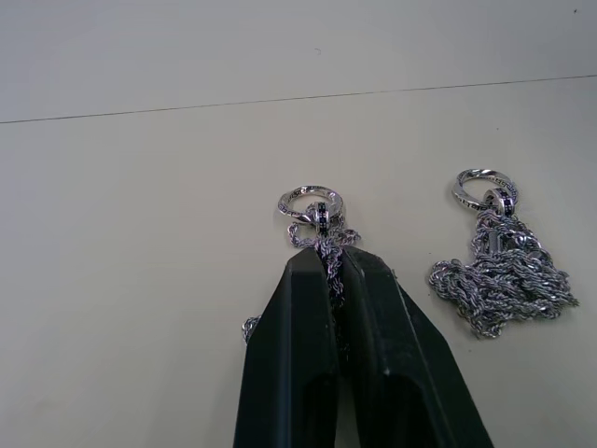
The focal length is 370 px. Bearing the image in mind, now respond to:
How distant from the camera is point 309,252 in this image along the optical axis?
9.9 centimetres

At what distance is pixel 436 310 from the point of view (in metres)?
0.10

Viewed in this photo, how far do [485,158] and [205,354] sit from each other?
0.377ft

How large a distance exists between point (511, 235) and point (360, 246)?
1.72 inches

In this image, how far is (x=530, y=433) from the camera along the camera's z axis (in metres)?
0.08

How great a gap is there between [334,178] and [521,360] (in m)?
0.08

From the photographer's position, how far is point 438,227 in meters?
0.12

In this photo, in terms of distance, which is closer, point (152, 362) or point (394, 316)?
point (394, 316)

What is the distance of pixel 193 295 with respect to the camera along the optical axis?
0.11 metres

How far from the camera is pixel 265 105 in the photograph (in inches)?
6.52

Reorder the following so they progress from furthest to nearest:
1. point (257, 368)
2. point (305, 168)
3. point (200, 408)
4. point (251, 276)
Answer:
point (305, 168) → point (251, 276) → point (200, 408) → point (257, 368)

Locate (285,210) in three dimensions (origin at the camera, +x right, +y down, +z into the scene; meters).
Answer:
(-0.005, -0.004, 0.119)

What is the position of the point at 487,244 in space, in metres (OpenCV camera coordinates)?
(0.055, 0.006, 0.108)

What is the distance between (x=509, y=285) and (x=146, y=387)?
96mm

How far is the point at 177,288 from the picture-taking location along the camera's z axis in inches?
4.25

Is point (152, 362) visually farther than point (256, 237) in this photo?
No

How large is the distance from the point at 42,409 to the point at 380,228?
4.07 inches

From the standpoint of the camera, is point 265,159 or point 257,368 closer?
point 257,368

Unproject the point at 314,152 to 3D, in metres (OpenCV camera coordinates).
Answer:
(0.006, -0.027, 0.142)

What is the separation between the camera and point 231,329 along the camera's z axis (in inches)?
3.86

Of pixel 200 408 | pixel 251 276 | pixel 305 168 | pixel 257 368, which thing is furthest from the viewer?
pixel 305 168

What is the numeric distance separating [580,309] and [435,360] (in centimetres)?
6.3

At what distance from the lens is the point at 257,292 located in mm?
105
